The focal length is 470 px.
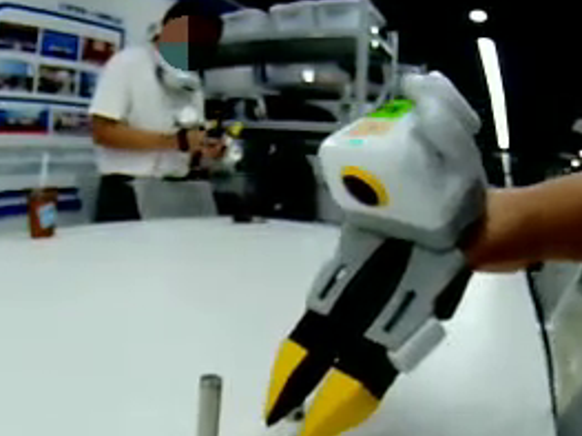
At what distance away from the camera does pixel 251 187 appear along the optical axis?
2714 mm

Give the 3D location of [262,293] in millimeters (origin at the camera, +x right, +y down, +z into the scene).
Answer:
(-40, 105, 646)

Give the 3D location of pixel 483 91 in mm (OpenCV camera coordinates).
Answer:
(1848, -1310, 4184)

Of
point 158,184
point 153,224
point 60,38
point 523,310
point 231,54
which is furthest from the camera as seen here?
point 231,54

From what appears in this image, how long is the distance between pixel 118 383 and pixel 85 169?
259.4 centimetres

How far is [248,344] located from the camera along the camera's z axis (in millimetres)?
436

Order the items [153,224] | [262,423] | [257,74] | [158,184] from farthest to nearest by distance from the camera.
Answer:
[257,74] → [158,184] → [153,224] → [262,423]

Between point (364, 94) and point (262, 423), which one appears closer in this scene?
point (262, 423)

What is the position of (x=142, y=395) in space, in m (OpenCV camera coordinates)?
(-0.106, 0.125, 0.306)

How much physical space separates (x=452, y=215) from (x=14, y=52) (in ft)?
8.422

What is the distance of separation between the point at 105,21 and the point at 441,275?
294.2cm

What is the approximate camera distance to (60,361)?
13.41 inches

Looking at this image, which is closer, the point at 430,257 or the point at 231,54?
the point at 430,257

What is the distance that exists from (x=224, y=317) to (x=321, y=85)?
2795mm

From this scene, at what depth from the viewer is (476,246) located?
24.4 centimetres

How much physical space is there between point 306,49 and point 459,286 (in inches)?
109.77

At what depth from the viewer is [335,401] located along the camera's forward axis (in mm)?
220

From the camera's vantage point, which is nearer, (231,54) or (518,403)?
(518,403)

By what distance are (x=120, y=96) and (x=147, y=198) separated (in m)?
0.368

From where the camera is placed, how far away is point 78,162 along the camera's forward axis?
2.585 meters

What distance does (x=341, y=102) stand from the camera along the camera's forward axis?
9.393 ft

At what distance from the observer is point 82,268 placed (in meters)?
0.703

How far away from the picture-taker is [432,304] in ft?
0.739
